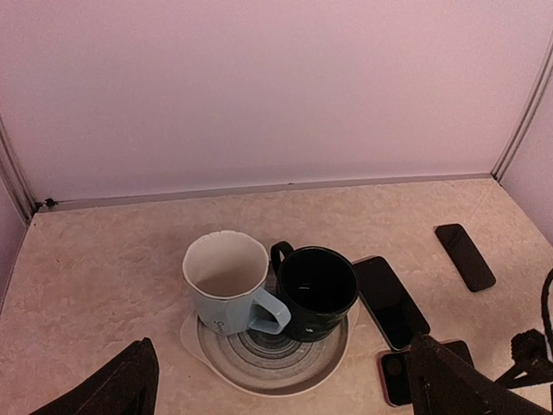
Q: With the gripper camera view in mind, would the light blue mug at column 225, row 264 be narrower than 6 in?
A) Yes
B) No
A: A
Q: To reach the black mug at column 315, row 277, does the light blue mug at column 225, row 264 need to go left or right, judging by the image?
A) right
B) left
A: A
